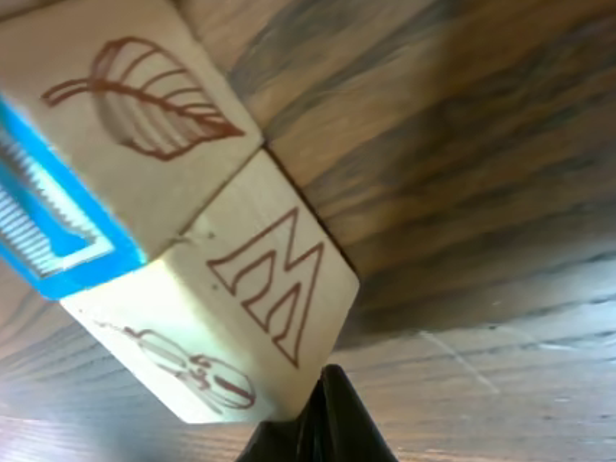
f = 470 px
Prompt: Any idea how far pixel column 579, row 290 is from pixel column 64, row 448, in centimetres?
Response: Straight line: 28.9 centimetres.

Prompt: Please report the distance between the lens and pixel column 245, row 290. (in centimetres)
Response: Roughly 6.7 centimetres.

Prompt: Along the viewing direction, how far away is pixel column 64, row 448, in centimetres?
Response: Roughly 26.7 centimetres.

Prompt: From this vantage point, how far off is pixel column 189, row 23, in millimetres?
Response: Around 69 millimetres.

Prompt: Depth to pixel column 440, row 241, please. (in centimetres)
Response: Around 7.6 centimetres.

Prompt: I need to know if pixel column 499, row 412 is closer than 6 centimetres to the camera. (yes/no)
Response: no

